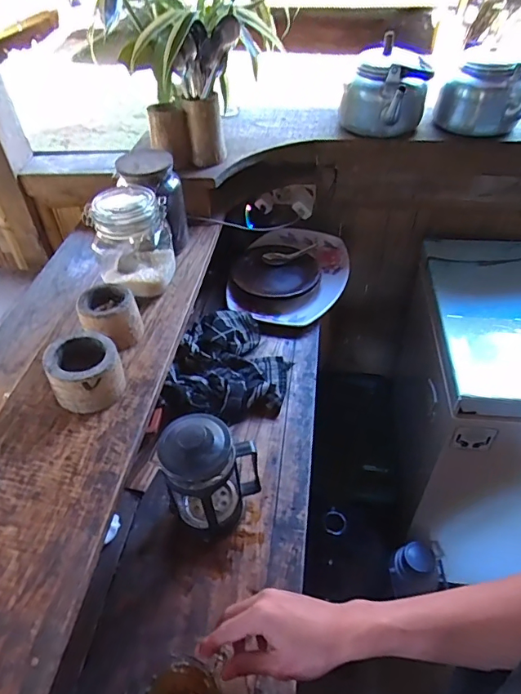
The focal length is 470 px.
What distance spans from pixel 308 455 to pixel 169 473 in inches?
10.17

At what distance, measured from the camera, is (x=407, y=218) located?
1.192 metres

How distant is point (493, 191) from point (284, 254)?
20.16 inches

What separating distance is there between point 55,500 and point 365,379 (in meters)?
1.237

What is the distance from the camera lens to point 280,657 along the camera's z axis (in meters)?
0.447

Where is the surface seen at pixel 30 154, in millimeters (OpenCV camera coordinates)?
(-624, -522, 1282)

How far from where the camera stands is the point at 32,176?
1.247 m

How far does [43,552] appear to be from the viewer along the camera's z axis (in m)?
0.486

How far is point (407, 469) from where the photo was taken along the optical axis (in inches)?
51.70

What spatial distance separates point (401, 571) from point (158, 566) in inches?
28.90

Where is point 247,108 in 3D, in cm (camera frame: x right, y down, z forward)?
(-2.9, -54.0, 106.7)

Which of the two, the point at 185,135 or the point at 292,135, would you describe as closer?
the point at 185,135

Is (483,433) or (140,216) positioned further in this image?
(483,433)

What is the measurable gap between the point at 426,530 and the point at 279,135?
1.006m

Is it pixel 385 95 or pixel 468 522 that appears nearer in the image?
pixel 385 95

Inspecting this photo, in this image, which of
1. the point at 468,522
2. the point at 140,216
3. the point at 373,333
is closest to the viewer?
the point at 140,216

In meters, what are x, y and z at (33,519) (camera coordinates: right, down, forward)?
(-0.246, 0.188, 0.513)

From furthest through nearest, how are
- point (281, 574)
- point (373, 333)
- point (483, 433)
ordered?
point (373, 333)
point (483, 433)
point (281, 574)

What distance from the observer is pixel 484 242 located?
1.163m

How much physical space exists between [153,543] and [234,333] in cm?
38.7

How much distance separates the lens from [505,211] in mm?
1148

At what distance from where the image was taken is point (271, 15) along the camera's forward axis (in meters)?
0.901

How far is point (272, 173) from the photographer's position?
1.039 meters
